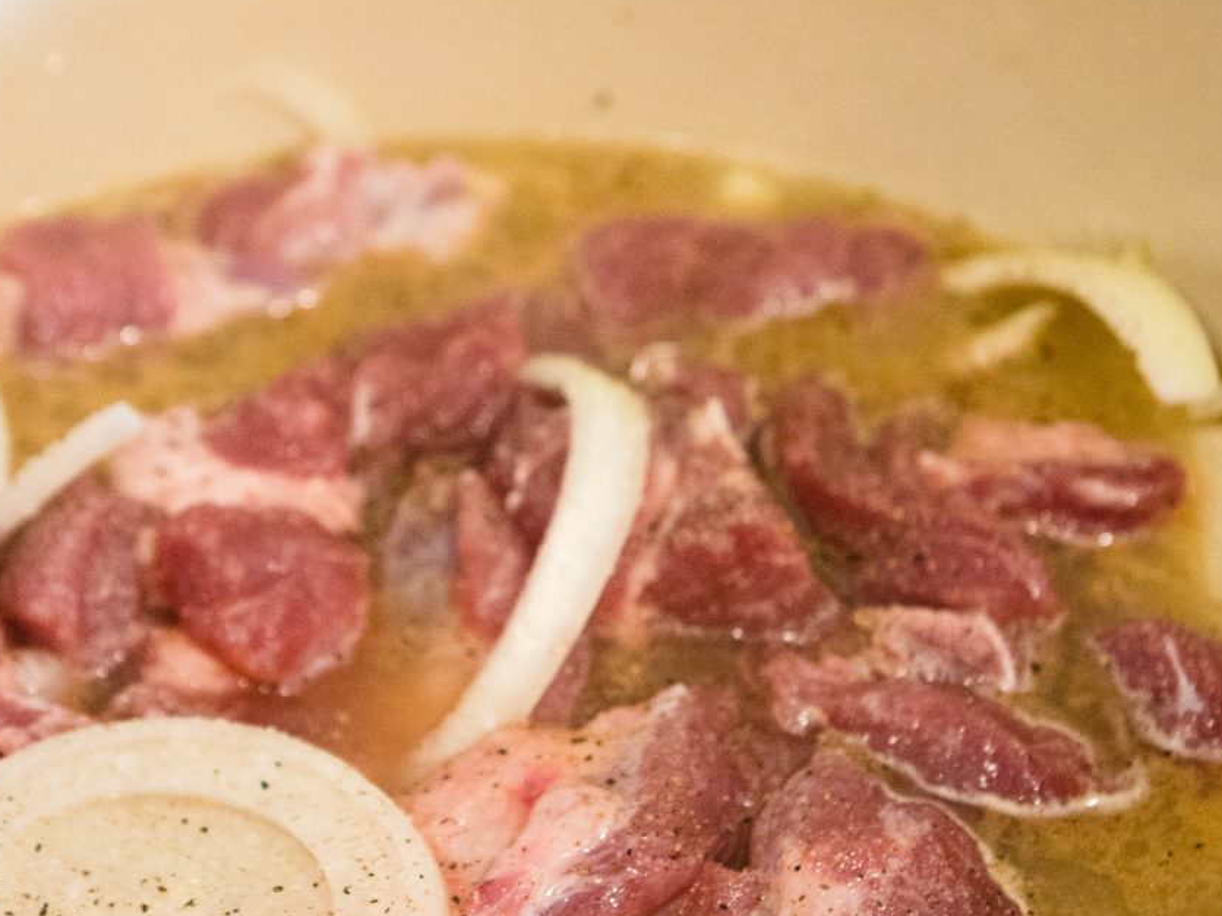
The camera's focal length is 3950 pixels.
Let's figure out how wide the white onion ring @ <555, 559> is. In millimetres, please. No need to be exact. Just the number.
11
